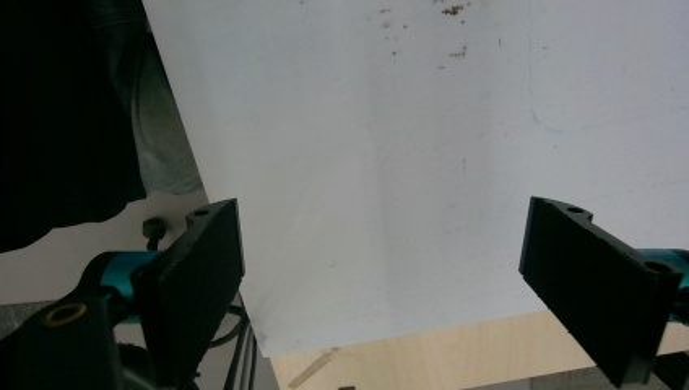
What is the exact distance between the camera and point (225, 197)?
0.323m

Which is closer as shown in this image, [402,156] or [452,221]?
[402,156]

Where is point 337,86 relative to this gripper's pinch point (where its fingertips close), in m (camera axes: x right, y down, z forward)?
(-0.014, -0.096, 0.180)

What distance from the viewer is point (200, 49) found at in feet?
0.914

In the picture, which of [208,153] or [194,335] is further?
[208,153]

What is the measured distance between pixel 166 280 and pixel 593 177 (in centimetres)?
37.9

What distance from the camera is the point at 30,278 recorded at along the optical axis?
120.9cm

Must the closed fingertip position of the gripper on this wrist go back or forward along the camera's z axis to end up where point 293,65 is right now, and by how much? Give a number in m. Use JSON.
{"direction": "forward", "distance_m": 0.173}

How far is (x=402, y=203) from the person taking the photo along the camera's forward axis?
331mm

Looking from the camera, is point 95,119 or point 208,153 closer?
point 208,153

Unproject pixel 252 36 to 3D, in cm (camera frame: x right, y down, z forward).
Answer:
(-7.2, -12.5, 27.7)

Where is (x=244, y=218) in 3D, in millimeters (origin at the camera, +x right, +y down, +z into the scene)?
(-93, 22, 331)

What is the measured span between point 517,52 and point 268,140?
0.220 m

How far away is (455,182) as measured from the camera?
32.6 centimetres

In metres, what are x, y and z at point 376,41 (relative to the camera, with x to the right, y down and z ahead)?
(0.026, -0.122, 0.282)

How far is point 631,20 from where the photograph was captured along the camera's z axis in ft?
0.932

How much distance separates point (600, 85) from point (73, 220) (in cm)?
52.4

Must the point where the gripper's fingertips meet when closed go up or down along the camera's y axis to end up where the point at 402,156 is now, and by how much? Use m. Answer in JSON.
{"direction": "up", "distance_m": 0.040}

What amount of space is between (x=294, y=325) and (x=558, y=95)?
0.336 meters

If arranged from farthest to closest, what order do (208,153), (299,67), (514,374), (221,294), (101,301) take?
(514,374)
(208,153)
(299,67)
(221,294)
(101,301)

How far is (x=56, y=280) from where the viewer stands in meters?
1.214

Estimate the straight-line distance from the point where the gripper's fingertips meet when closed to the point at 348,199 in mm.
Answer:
214

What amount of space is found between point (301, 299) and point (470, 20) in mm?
299

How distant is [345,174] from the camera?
1.044ft

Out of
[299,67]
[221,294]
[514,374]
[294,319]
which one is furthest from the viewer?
[514,374]

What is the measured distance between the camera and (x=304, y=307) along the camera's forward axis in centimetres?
36.9

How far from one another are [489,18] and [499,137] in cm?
9.8
